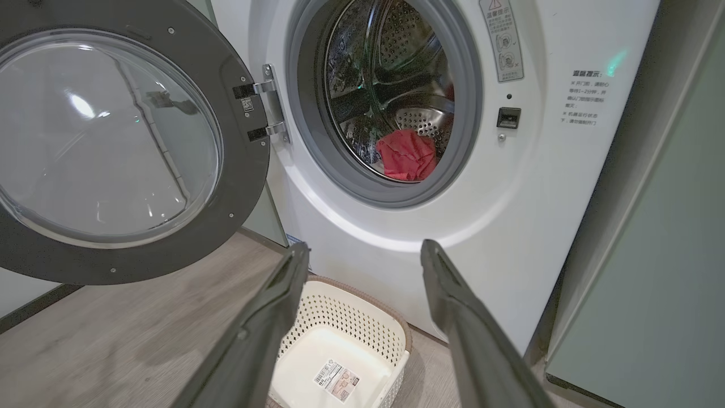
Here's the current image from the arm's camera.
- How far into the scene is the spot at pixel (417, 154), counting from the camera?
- Approx. 23.0 inches.
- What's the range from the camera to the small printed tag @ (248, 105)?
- Approx. 18.6 inches.
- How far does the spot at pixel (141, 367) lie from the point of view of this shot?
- Approx. 24.6 inches.
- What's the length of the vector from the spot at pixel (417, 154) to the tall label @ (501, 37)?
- Approx. 12.8 inches.
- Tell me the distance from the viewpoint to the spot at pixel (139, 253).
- Approx. 17.8 inches.
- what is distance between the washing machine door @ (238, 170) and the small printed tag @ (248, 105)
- Approx. 4.6 inches.
